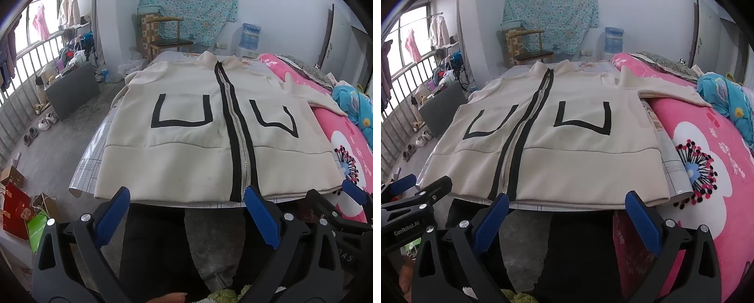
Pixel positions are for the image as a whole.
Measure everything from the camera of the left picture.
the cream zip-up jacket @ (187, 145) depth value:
21.8 centimetres
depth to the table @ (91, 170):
20.3 centimetres
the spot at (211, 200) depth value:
17.1 centimetres
